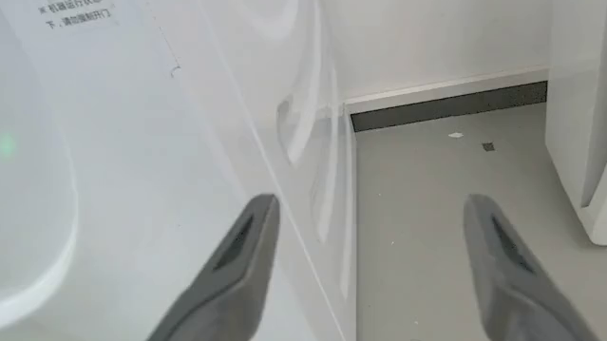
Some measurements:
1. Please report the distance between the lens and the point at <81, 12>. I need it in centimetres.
about 21.1 centimetres
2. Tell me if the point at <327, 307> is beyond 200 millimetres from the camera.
yes
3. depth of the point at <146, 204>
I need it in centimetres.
about 28.5 centimetres
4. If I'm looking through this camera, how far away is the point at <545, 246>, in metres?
about 0.567 metres
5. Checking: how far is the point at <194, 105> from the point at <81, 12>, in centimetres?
about 6.0 centimetres
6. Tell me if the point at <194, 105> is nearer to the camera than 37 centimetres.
yes
